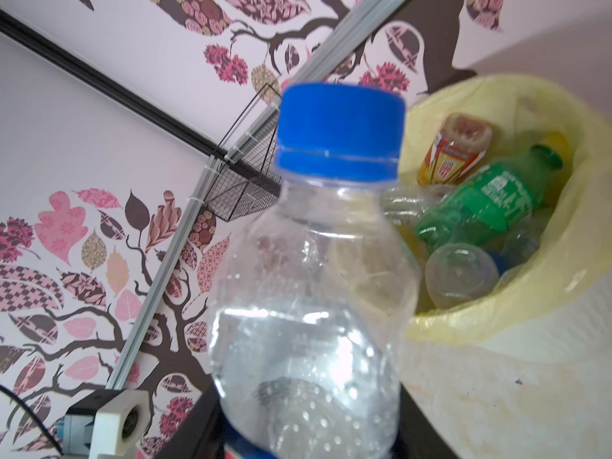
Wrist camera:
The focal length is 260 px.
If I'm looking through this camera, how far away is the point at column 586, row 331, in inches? ~10.8 inches
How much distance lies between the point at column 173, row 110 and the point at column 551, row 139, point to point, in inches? ~28.9 inches
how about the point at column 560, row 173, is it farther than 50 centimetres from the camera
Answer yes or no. no
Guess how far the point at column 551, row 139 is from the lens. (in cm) ~25.6 centimetres
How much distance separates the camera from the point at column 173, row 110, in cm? ~64.8 centimetres
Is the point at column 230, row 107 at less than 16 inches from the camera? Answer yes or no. no
